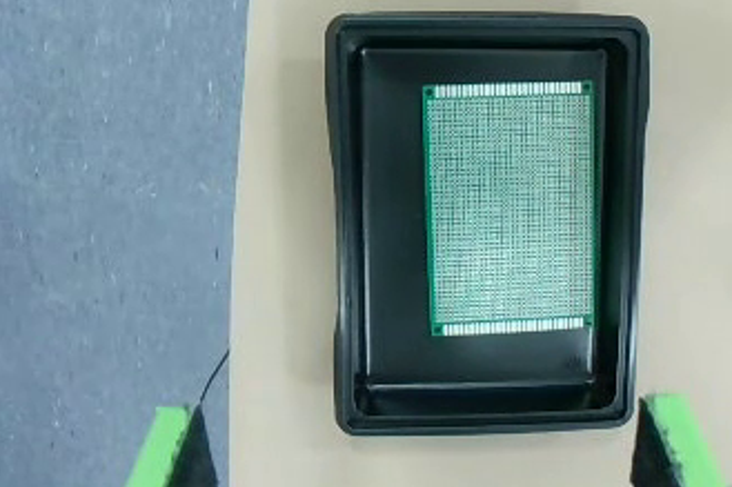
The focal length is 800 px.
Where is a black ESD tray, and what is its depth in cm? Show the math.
Position in the image: (406, 379)
Edges: (486, 14), (486, 432)
Size in pixels = 432 - 14 = 418 px
Physical size ≈ 18.8 cm
Distance from the camera = focal length * physical size / size in pixels = 800 * 18.8 / 418 = 36.0 cm
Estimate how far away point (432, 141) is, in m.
0.366
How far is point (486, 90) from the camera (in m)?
0.364
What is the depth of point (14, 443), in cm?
129.3
